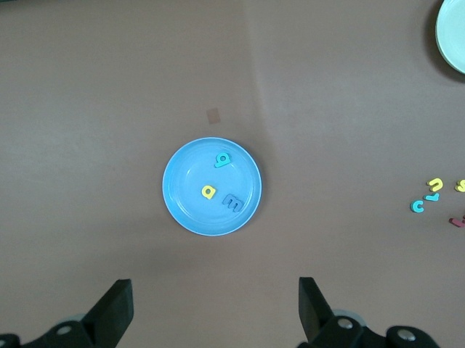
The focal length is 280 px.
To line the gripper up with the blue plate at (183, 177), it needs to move 9.5 cm to the left.
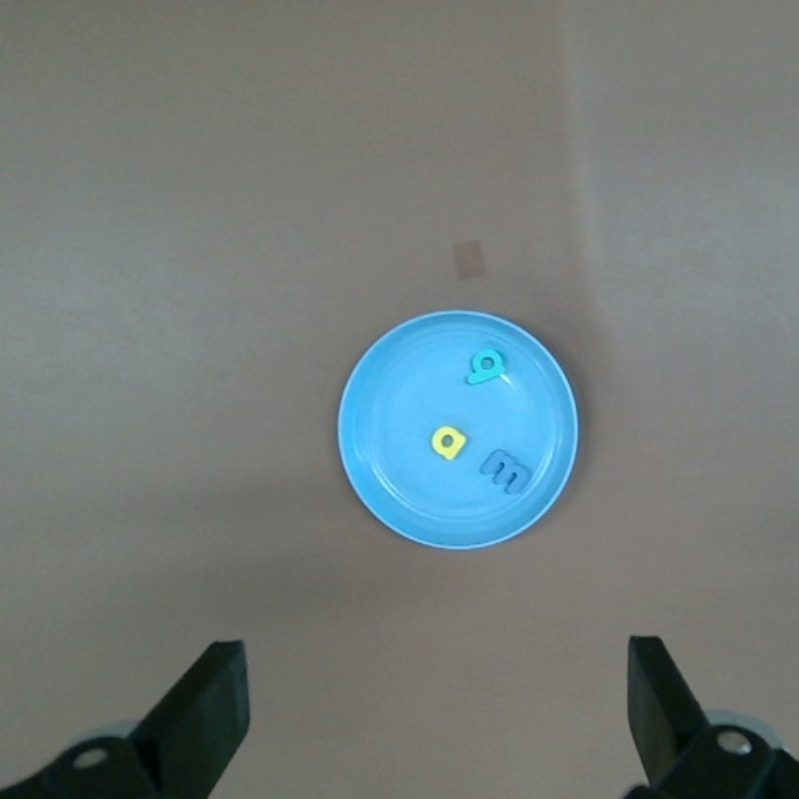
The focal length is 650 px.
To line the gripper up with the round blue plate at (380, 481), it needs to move 7.6 cm to the left.
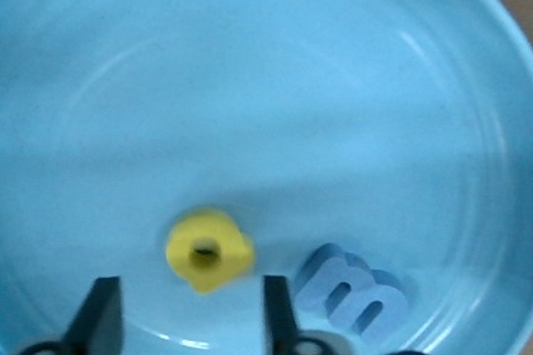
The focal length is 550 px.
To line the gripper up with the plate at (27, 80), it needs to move 4.7 cm to the left.
